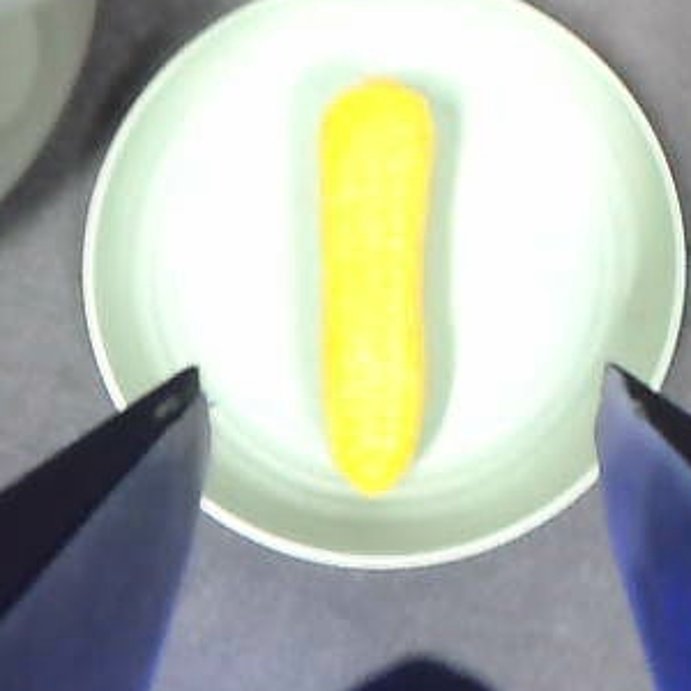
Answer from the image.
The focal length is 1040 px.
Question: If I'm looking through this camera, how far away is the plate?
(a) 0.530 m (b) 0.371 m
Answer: (b)

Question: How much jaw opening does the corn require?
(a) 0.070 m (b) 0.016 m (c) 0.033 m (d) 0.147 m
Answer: (c)

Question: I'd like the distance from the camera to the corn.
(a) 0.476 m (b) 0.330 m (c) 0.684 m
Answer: (b)

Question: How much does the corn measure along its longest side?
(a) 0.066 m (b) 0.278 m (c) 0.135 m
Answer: (c)

